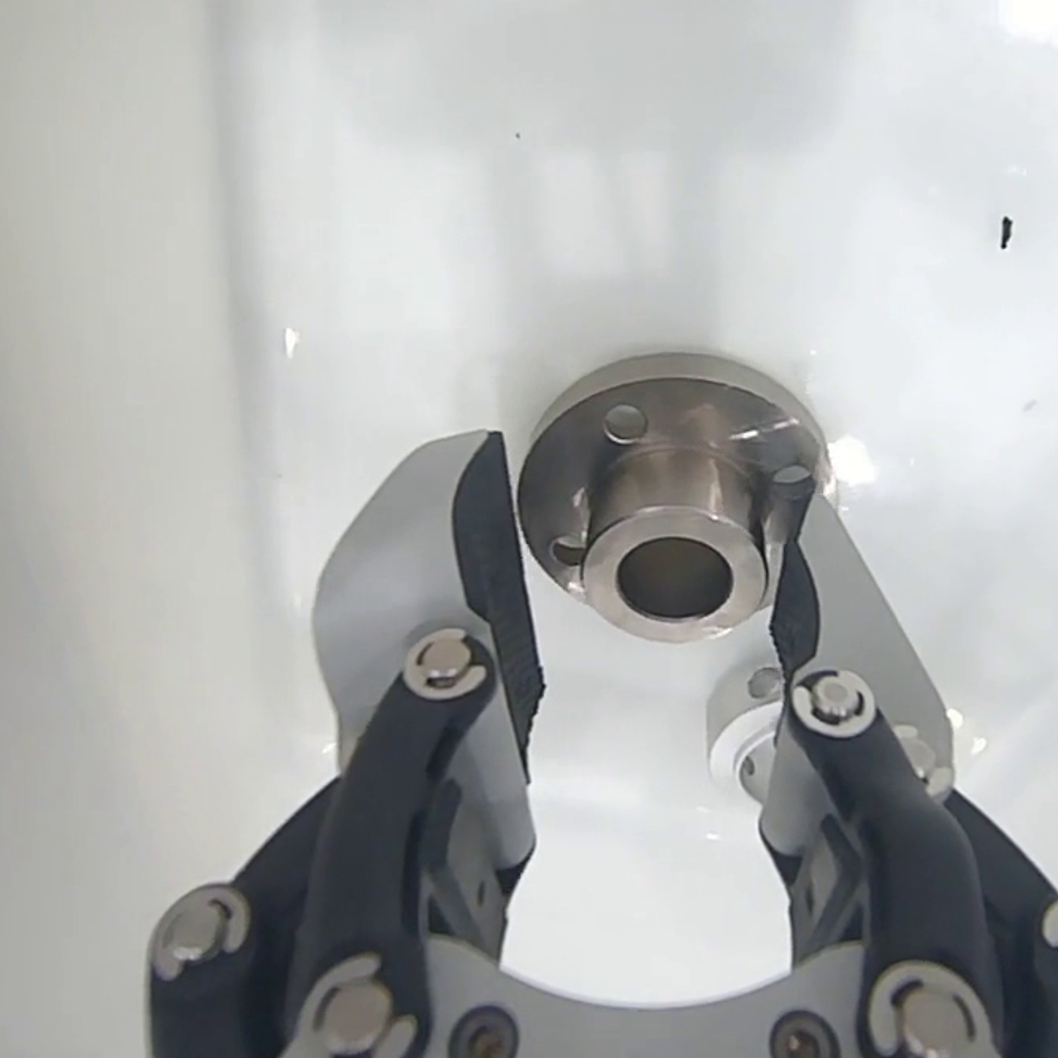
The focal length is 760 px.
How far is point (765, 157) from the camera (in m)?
0.104
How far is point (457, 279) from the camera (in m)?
0.116
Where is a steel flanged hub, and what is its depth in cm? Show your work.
Location: (674, 511)
Edge pixels: (606, 619), (723, 359)
Apparent span = sqrt((723 - 606)^2 + (619 - 359)^2) = 285 px
Actual span: about 4.6 cm
Depth = focal length * actual span / apparent span = 760 * 4.6 / 285 = 12.3 cm
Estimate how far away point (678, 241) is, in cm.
11.2
